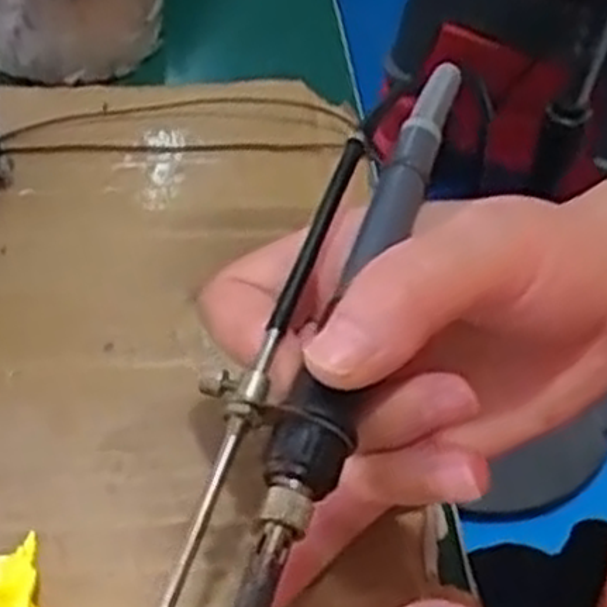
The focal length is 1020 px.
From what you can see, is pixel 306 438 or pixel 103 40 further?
pixel 103 40

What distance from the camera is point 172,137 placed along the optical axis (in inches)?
16.99

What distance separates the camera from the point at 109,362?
1.165 ft

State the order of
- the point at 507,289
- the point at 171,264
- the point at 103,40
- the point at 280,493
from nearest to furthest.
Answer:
the point at 280,493
the point at 507,289
the point at 171,264
the point at 103,40

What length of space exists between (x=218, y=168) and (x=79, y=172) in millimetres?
57

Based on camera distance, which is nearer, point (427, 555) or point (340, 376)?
point (340, 376)

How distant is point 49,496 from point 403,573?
0.111 metres

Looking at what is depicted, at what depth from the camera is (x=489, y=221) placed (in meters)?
0.274

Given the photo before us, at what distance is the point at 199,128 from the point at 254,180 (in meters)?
0.036

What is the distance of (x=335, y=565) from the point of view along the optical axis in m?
0.302

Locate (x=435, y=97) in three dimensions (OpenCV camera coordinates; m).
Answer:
(0.039, -0.061, 0.316)

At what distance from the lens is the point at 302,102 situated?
44.5 centimetres

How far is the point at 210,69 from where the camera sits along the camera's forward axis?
2.003ft

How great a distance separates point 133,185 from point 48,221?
0.129 feet

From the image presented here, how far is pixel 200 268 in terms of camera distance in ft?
1.275

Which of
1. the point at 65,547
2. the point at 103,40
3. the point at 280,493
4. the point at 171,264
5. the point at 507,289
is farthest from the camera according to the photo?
the point at 103,40

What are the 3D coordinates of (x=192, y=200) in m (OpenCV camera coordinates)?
(-0.045, -0.041, 0.414)

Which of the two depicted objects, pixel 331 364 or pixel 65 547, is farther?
pixel 65 547

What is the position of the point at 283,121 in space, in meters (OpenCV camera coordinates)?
(-0.009, -0.077, 0.441)

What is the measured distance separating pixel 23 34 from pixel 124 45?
0.046 metres

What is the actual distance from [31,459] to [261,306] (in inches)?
3.82

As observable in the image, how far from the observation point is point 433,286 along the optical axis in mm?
255

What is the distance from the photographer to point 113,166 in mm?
423
